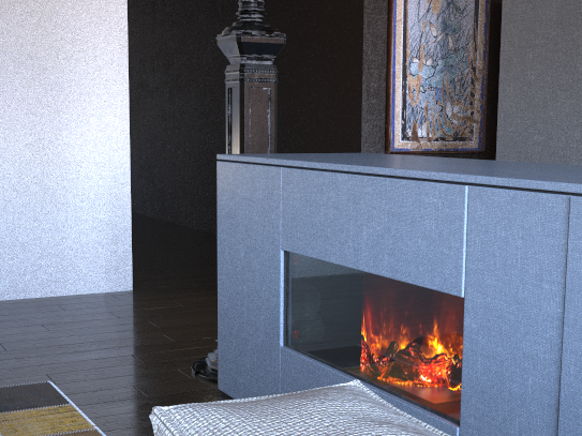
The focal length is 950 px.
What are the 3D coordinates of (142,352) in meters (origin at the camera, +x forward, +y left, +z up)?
(3.92, 0.62, -0.56)

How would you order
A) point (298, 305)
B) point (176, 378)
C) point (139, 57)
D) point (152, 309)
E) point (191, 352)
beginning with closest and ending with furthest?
1. point (298, 305)
2. point (176, 378)
3. point (191, 352)
4. point (152, 309)
5. point (139, 57)

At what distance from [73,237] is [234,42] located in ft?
7.03

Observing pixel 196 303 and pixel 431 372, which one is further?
pixel 196 303

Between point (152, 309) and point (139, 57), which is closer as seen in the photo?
point (152, 309)

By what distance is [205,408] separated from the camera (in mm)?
990

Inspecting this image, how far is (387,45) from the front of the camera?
6.02 metres

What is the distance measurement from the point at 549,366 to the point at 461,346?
0.30m

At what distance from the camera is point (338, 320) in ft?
8.55

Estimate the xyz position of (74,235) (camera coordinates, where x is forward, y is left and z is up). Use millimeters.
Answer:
(5211, 1183, -95)

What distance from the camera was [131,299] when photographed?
5.12m

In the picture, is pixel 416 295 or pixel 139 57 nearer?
pixel 416 295

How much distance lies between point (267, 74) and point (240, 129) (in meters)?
0.22

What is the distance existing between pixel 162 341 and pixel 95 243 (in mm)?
1307

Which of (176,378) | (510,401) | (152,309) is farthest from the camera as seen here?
(152,309)

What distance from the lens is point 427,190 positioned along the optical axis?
219 cm

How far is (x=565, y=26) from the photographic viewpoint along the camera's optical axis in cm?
497

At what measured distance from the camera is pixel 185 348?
4000mm

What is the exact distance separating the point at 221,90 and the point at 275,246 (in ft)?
17.0

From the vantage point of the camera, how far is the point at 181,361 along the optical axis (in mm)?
3782

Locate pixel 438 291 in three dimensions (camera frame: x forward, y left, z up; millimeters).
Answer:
(2190, -342, -171)

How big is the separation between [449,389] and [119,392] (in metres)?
1.54

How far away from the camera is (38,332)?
4.29m
